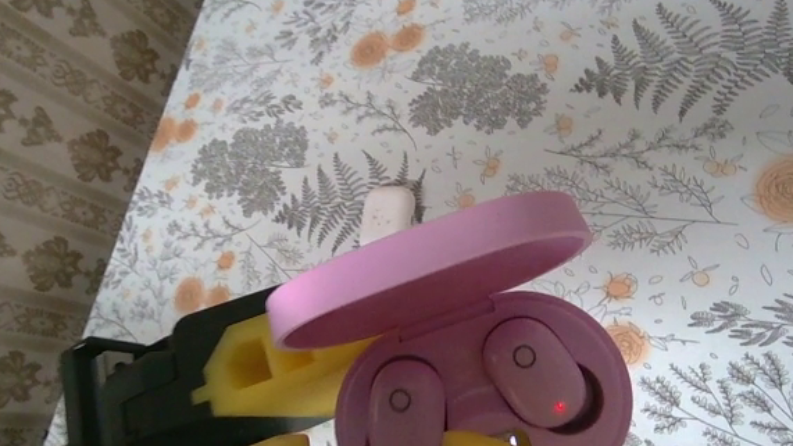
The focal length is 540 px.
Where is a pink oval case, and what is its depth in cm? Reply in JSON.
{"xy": [425, 286], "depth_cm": 8.7}
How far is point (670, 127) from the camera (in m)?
0.380
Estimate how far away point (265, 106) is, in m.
0.579
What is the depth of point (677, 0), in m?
0.403
